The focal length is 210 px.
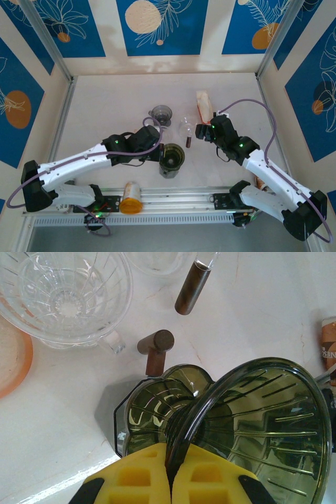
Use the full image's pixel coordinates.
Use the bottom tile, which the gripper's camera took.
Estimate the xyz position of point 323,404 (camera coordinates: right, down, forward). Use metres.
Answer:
(0.087, 0.015, 0.114)

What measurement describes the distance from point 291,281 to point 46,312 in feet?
1.368

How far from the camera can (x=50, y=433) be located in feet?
0.723

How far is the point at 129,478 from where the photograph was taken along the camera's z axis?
7.0 cm

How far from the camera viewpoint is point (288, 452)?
12.7cm

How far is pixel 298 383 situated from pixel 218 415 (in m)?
0.061

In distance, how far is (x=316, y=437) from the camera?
0.118 meters

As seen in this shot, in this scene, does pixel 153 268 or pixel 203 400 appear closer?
pixel 203 400

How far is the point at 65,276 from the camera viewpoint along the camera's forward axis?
22.9 centimetres

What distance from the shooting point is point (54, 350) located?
0.734 ft

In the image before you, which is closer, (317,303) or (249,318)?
(249,318)

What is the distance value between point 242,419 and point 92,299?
0.210 m

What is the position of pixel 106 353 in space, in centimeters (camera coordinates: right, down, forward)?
(-7.4, -2.9, 24.6)

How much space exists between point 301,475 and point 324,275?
0.485 meters

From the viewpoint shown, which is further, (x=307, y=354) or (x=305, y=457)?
(x=307, y=354)

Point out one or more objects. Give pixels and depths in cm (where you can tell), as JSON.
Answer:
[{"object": "dark jug", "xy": [150, 406]}, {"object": "green dripper", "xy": [265, 426], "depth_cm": 13.6}, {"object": "short brown peg", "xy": [156, 352], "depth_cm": 18.8}]

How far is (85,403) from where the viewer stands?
235 mm

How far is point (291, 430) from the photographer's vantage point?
0.416ft
